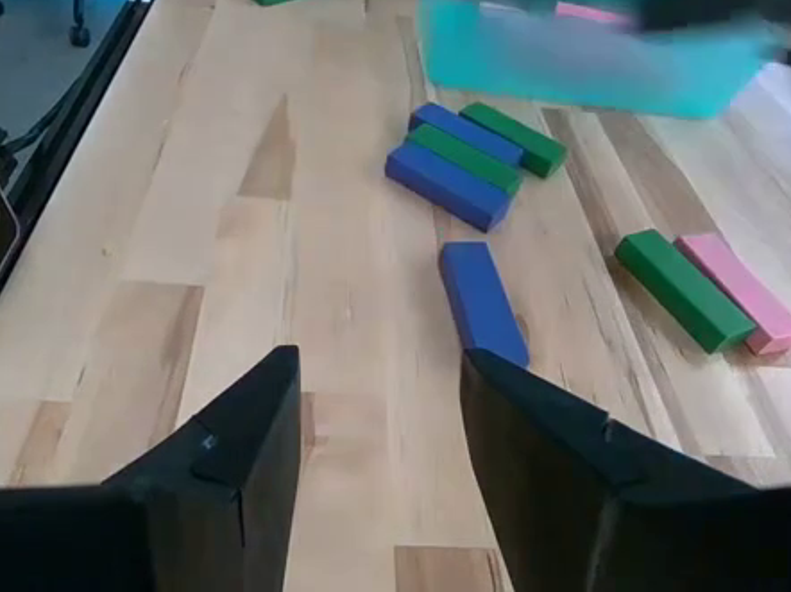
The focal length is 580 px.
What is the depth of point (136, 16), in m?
0.478
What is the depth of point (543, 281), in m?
0.317
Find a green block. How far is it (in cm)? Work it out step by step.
Pixel: (673, 279)
Opposite edges: (627, 237), (737, 342)
Span in the image = sqrt((737 - 627)**2 + (342 - 237)**2) = 152 px
Actual span ~ 7.6 cm
Depth = focal length * actual span / span in the image = 580 * 7.6 / 152 = 29.0 cm
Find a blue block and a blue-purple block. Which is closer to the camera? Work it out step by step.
Blue block: pixel (478, 299), depth ~ 28.6 cm
Blue-purple block: pixel (430, 115), depth ~ 38.8 cm
Depths: 28.6 < 38.8
Closer: blue block
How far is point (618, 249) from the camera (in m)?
0.333
